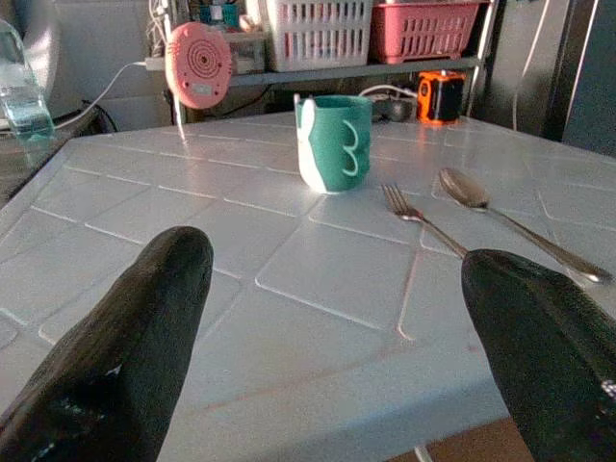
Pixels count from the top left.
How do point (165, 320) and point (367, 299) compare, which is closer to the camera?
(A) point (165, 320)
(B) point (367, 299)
A
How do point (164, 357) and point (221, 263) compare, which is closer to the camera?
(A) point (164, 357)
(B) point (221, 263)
A
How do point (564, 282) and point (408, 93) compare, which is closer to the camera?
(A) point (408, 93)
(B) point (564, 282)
B
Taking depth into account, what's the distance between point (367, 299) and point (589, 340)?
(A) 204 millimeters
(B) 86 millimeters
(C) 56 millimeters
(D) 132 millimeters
A
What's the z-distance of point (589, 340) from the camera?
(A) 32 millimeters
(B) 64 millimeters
B
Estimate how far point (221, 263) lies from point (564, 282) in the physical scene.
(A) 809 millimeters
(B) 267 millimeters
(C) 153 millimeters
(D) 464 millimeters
B
